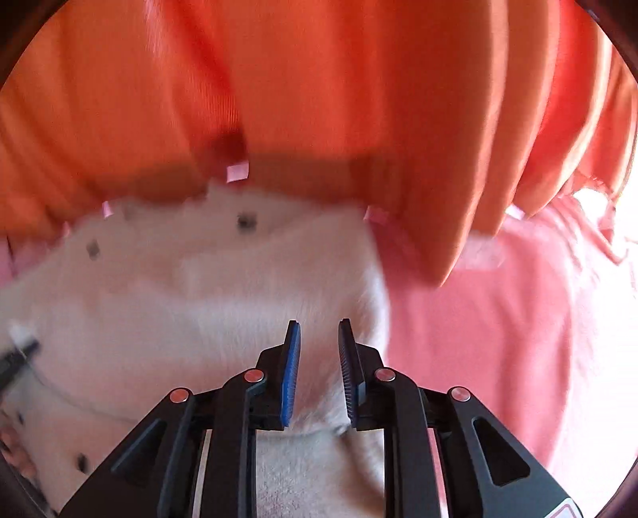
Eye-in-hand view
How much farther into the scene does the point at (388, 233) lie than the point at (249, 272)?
4.1cm
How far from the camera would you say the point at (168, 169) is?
20.9cm
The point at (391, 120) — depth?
16.0cm
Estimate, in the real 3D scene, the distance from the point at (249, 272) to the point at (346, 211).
10.6cm
